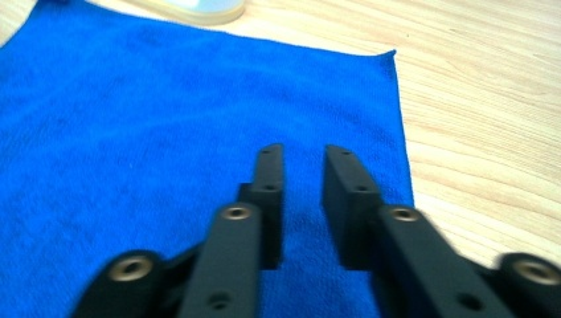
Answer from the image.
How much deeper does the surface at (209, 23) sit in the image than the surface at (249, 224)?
About 18.5cm.
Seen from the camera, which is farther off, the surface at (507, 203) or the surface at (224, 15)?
The surface at (224, 15).
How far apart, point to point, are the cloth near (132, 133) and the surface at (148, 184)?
About 3.8cm.
